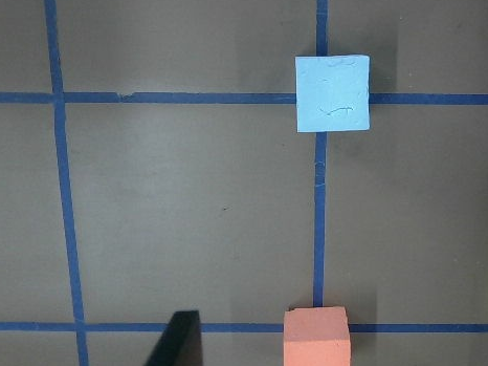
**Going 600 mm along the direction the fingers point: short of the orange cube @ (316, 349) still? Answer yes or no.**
No

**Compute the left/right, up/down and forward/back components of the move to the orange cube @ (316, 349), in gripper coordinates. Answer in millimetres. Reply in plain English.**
The fingertips will meet the orange cube @ (316, 349) after a gripper-frame move of 7 mm left, 159 mm down and 266 mm forward.

